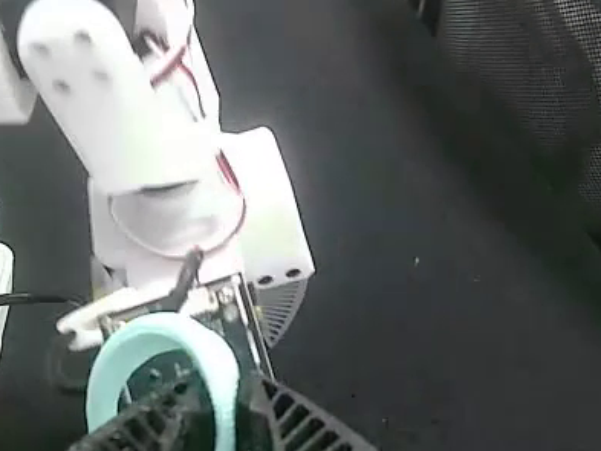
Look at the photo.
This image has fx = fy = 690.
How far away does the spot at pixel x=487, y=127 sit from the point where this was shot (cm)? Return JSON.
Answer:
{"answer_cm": 62.7}
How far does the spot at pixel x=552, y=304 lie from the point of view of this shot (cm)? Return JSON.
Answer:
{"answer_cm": 51.5}
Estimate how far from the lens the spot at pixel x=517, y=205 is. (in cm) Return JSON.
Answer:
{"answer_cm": 57.3}
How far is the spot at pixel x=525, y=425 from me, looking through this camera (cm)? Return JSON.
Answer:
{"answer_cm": 44.0}
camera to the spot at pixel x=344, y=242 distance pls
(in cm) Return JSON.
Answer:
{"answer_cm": 48.5}
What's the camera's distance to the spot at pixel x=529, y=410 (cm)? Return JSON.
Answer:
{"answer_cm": 44.9}
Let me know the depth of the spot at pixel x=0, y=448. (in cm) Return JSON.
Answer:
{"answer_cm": 34.1}
